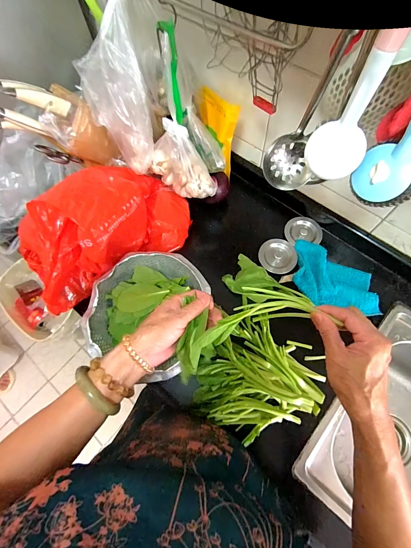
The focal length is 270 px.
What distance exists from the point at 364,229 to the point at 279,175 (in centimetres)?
34.0

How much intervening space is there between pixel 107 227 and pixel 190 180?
202 millimetres

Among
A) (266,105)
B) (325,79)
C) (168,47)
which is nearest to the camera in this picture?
(325,79)

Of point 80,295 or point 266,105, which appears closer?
point 266,105

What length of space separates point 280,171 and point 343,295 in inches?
13.82

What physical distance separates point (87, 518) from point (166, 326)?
0.187m

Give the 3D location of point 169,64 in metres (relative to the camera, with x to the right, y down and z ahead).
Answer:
(-0.055, -0.327, 0.412)

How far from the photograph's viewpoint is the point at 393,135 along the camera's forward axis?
0.309m

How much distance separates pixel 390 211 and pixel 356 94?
0.360 meters

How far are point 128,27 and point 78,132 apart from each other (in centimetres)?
21.3

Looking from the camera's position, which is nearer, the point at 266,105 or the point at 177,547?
the point at 177,547

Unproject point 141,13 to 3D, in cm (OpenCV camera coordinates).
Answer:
(-9.8, -39.8, 40.1)

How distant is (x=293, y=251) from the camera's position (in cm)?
63.7

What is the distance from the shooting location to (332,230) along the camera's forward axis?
2.293 ft

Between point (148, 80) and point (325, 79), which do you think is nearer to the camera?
point (325, 79)

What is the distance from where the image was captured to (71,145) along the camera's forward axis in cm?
54.5

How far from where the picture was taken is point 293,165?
1.242ft

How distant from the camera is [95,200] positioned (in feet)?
1.462

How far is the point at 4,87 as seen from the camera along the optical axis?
442 millimetres

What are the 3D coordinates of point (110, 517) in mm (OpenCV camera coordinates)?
(-69, 176, 203)

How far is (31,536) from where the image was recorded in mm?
181

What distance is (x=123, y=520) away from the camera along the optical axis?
0.668 ft

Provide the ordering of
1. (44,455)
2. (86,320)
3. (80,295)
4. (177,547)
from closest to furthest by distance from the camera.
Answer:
(177,547)
(44,455)
(86,320)
(80,295)
